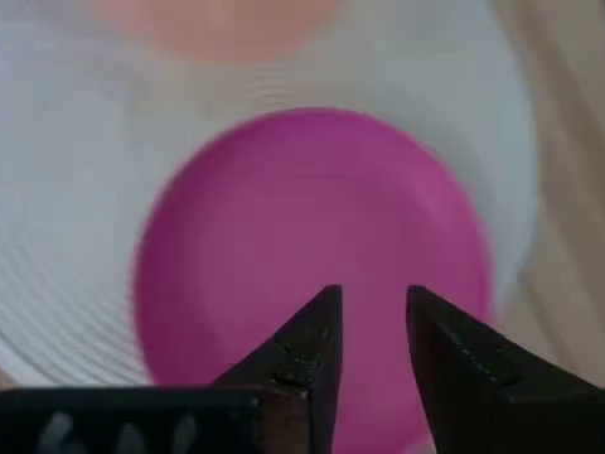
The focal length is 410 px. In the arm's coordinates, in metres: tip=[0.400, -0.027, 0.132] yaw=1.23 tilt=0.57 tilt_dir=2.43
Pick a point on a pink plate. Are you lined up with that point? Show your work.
Pink plate: at (314, 202)
Where the gripper would land: (306, 304)
Offset right in the image ~ 0.003 m
Offset up in the image ~ 0.058 m
Image right, in the arm's axes = (cos(yaw), sin(yaw)) = (cos(1.23), sin(1.23)) = (0.334, 0.942)
Image up, in the arm's axes = (-sin(yaw), cos(yaw)) = (-0.942, 0.334)
Move = offset right * image right + offset up * image up = 0.003 * (0.334, 0.942) + 0.058 * (-0.942, 0.334) = (-0.054, 0.022) m
Goal = tip + move = (0.400, -0.027) + (-0.054, 0.022) = (0.346, -0.005) m
Length of the move = sqrt((-0.054)**2 + 0.022**2) = 0.058 m
Lined up (within 0.02 m)? 0.058 >= 0.02, so no
